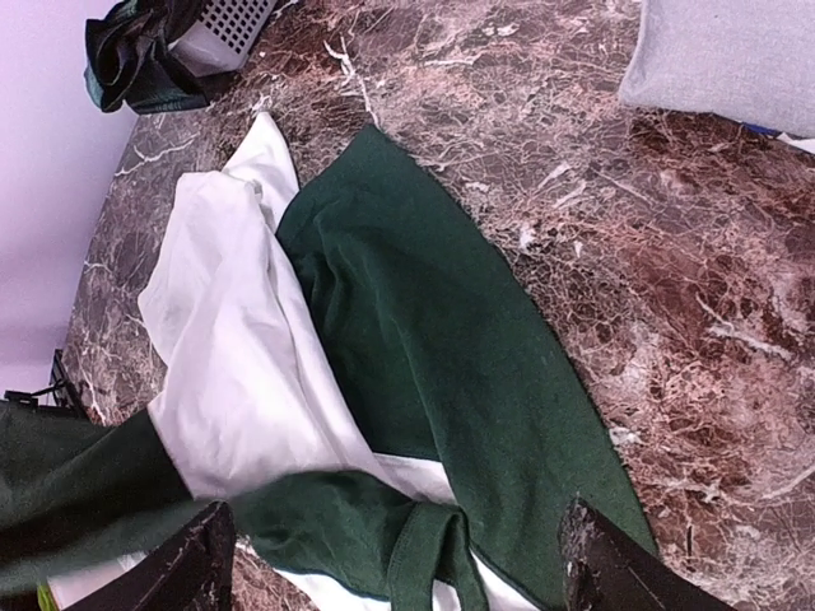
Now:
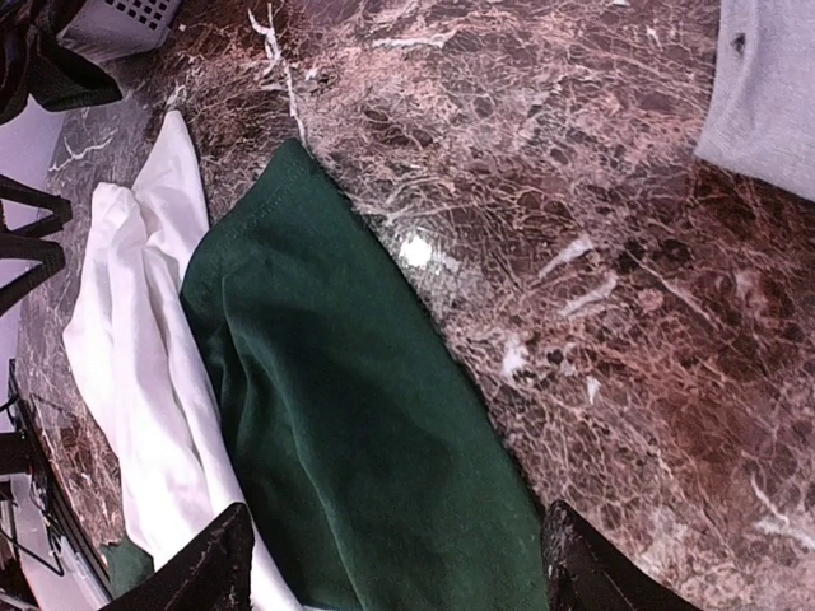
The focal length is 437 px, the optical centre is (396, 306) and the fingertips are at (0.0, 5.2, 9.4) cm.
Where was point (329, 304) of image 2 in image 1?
[400, 221]
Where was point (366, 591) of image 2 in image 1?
[432, 400]
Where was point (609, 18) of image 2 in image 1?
[576, 41]
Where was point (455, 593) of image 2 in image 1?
[497, 407]
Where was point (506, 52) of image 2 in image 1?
[512, 65]
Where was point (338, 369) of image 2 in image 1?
[408, 257]
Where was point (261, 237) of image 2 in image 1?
[348, 185]
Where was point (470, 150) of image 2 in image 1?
[492, 123]
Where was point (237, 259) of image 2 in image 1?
[330, 200]
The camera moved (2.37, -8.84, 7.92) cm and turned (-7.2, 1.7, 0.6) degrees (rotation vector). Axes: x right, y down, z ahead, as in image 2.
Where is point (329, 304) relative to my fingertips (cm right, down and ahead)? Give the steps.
Match in image 1: (400, 221)
Lens distortion: small
Corrected for the turn = (400, 221) rotated by (7.2, -1.7, -0.6) degrees = (386, 162)
Shift in y = 162 − 304 = -142 px
Pixels from centre = 162 − 306 = -144 px
Depth = (focal length × move down − pixels from centre × move ahead) ÷ shift = (437 × (-8.84) − (-144) × 7.92) ÷ (-142) = (-3863.08 − (-1140.48)) ÷ (-142) = -2722.6 ÷ (-142) = 19.2 cm
Right of the camera = (x − centre x) × depth ÷ focal length = (329 − 396) × 19.2 ÷ 437 = -2.9 cm
Down from the camera = (y − centre y) × depth ÷ focal length = (304 − 306) × 19.2 ÷ 437 = -0.1 cm
Offset = (right, down, depth) − fingertips = (-2.9, -0.1, 19.2) − (0.0, 5.2, 9.4) = (-2.9, -5.3, 9.8) cm
If I closed now, would that point be between the fingertips? no
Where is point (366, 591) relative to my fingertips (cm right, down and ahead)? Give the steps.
Match in image 1: (432, 400)
Lens distortion: too large to triangulate
Estimated depth ≈ 14.2 cm
Right of the camera ≈ -1.1 cm
Down from the camera ≈ 10.9 cm
Offset = (right, down, depth) − fingertips = (-1.1, 10.9, 14.2) − (0.0, 5.2, 9.4) = (-1.1, 5.7, 4.8) cm
If I closed now, would that point be between the fingertips? no
